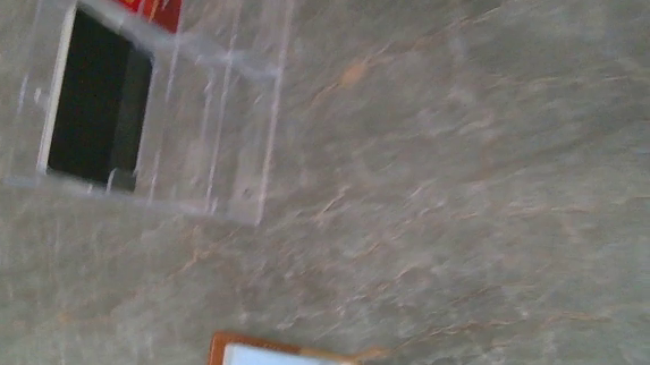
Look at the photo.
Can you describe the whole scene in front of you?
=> I'm looking at a grey, stone-patterned surface with pale and orange-brown veins, and the image is blurry. At the upper left is a clear plastic holder with a dark, flat rectangular item in it and something red at the top edge. At the bottom, part of an object with an orange-brown border and a pale bluish-white face is cut off by the frame.
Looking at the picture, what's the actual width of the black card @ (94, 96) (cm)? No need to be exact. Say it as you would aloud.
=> five centimetres
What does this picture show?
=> It shows a blurry view of a grey marbled surface with a clear plastic holder containing a dark flat item, a bit of something red, and a partly visible brown-edged object.
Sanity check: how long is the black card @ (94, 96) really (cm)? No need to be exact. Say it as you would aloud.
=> eight centimetres
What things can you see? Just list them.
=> Clear plastic holder, dark flat rectangle, red item, brown-edged pale object, grey veined surface
